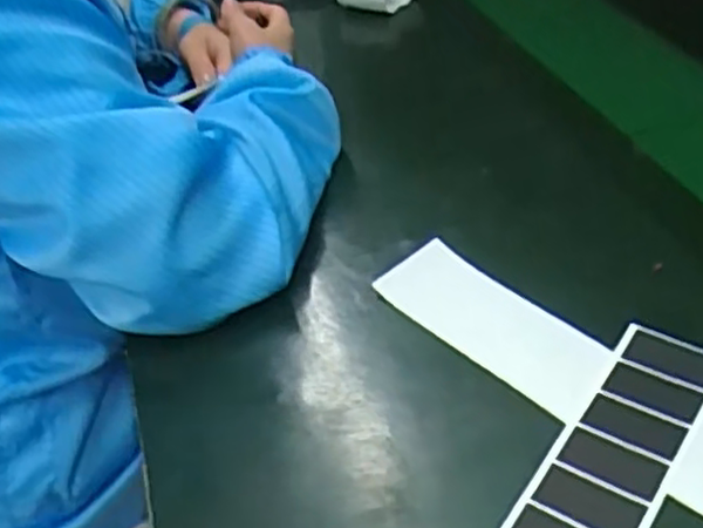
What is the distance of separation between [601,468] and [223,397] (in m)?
0.217

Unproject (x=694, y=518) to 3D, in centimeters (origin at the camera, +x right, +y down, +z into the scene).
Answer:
(16.0, 11.8, 37.6)

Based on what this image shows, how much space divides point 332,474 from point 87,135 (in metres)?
0.232

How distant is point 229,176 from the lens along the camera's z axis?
0.509 meters

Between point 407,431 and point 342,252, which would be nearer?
point 407,431

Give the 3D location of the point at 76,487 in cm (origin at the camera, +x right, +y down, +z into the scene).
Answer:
(-23.7, 19.3, 71.7)

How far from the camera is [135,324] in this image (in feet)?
1.662

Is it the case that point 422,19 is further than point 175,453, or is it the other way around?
point 422,19

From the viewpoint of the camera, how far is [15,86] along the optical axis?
1.549ft

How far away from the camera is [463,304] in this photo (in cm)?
50.6

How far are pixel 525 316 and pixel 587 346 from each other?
4.4 cm

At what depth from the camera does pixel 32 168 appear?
46.1 cm

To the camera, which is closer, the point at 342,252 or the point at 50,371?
the point at 342,252

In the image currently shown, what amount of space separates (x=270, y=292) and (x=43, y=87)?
17.9 cm

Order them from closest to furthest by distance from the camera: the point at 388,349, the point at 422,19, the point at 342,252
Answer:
1. the point at 388,349
2. the point at 342,252
3. the point at 422,19

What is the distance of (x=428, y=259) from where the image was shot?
1.734 ft

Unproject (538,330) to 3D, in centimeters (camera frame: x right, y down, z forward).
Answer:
(11.2, 4.0, 48.5)

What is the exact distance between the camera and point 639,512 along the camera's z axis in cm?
38.1

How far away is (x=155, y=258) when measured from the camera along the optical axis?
48.3 centimetres

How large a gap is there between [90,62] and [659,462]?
38.1cm

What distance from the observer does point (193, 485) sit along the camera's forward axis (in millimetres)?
432

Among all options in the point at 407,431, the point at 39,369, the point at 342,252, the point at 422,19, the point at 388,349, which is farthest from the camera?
the point at 422,19

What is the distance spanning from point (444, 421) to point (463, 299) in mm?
93
